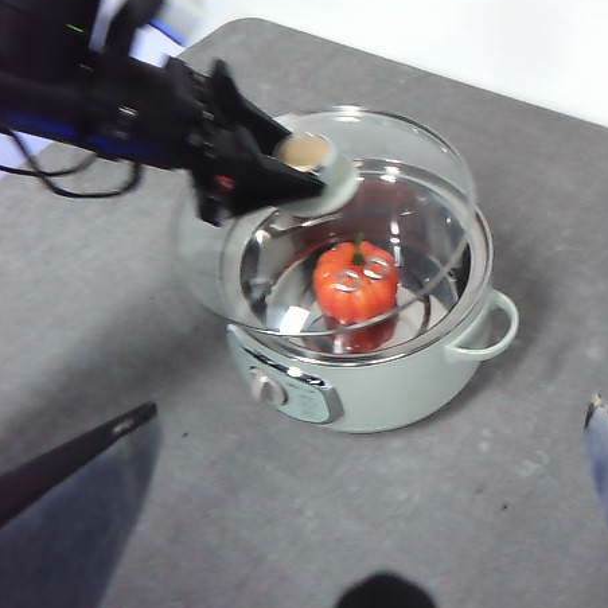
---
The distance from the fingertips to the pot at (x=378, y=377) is 33.6 cm.
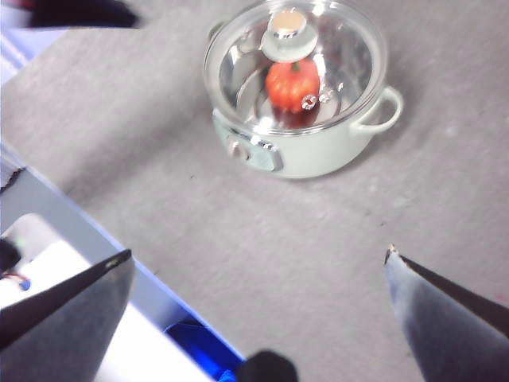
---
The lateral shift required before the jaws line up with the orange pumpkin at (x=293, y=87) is 4.5 cm to the right.
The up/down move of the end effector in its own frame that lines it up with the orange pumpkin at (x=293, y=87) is 2.5 cm up.
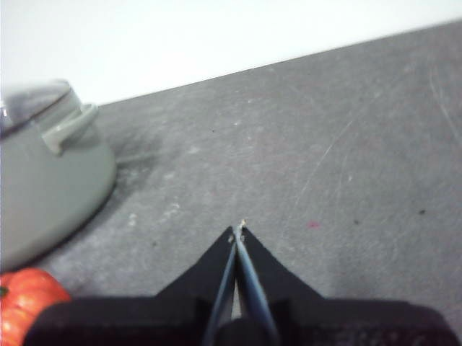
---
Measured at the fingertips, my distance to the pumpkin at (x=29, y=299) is 20.1 cm.
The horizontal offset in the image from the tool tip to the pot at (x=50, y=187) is 19.0 cm to the left.
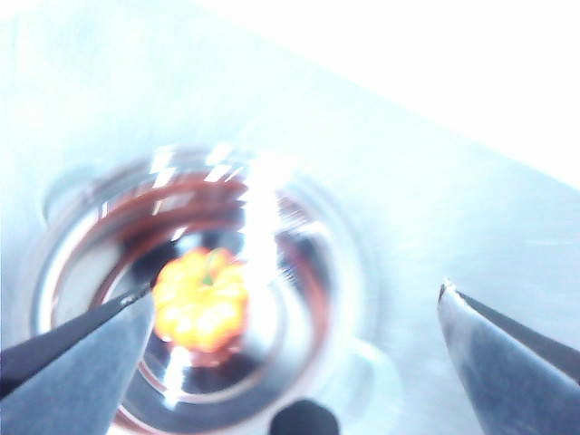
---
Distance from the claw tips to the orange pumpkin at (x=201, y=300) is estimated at 18.7 cm.
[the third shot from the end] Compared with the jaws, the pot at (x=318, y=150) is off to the right.
